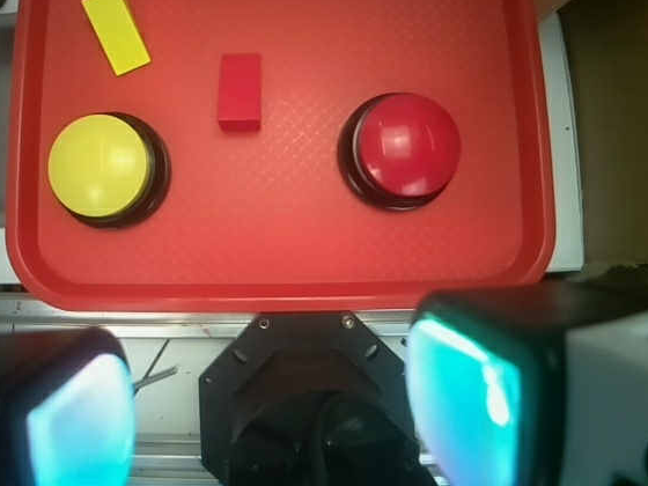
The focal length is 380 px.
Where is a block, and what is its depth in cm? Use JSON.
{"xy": [240, 93], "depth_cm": 26.6}
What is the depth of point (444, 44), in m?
0.297
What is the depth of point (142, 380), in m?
0.284
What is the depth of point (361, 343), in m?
0.267
